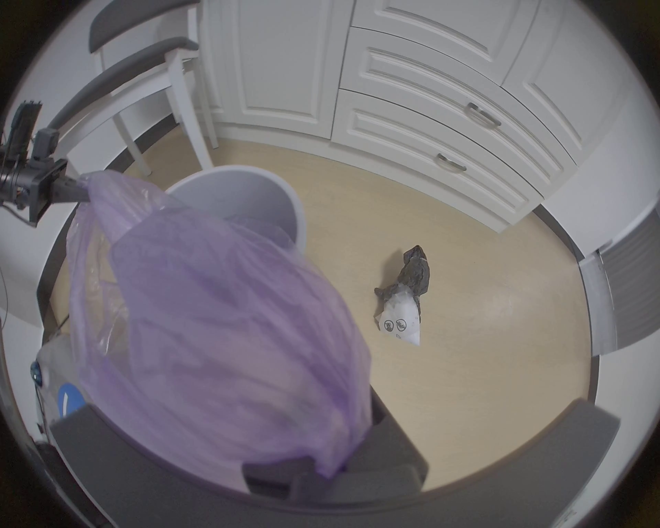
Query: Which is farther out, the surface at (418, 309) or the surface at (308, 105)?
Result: The surface at (308, 105)
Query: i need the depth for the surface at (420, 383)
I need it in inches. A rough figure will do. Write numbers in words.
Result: Thirteen inches
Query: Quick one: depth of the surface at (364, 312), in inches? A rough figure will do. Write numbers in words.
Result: Sixteen inches
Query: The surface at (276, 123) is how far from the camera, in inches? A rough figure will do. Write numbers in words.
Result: Twenty-one inches
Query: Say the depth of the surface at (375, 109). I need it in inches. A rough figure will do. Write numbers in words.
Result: Sixteen inches
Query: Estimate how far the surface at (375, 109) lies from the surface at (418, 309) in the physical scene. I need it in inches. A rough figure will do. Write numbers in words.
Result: Twenty-two inches
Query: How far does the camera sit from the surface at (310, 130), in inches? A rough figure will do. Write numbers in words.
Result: Twenty-one inches
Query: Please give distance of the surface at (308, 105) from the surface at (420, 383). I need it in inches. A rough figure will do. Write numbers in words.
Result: Thirty-three inches
